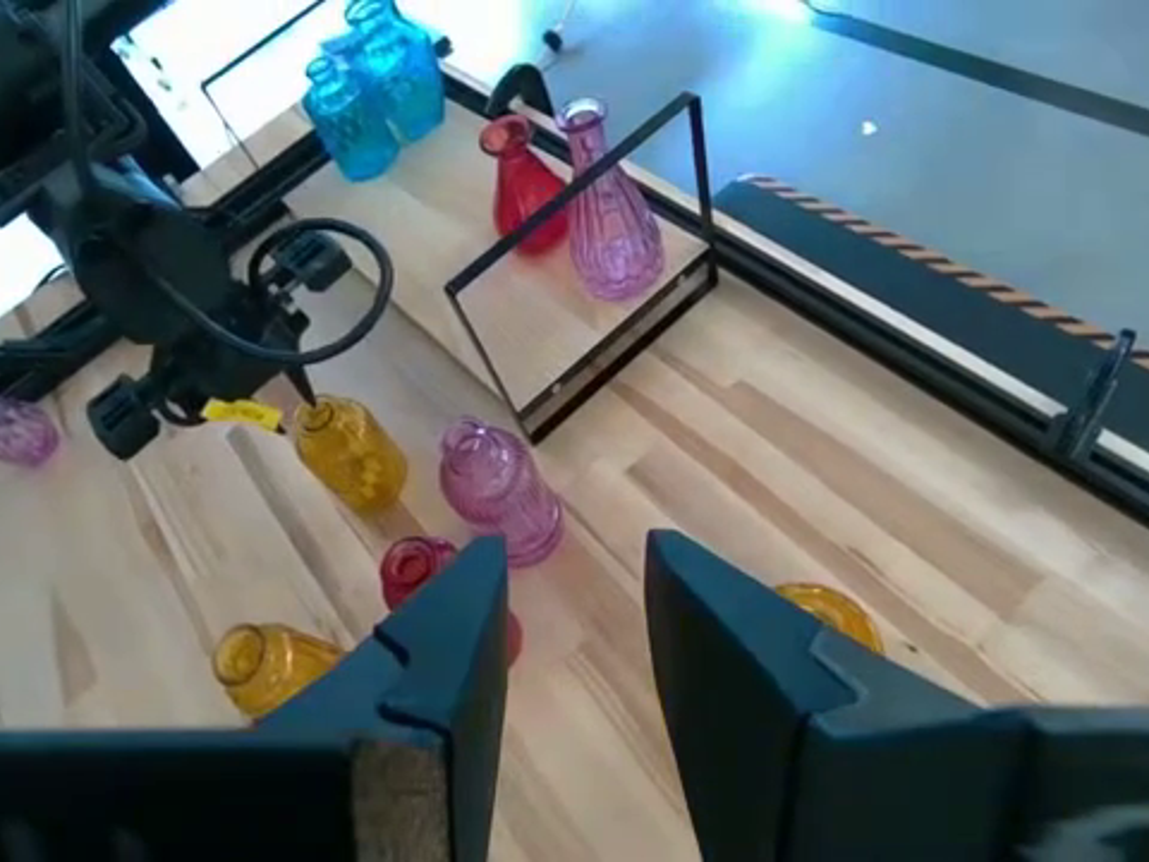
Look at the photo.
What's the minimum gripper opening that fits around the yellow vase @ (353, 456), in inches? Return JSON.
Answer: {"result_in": 2}
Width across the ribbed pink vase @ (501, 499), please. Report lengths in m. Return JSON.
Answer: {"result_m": 0.06}
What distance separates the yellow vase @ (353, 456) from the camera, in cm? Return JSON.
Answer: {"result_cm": 56}
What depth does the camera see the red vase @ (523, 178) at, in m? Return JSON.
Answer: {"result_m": 0.59}
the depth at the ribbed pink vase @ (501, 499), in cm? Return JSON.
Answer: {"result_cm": 48}
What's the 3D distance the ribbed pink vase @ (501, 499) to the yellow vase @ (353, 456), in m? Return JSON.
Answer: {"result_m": 0.13}
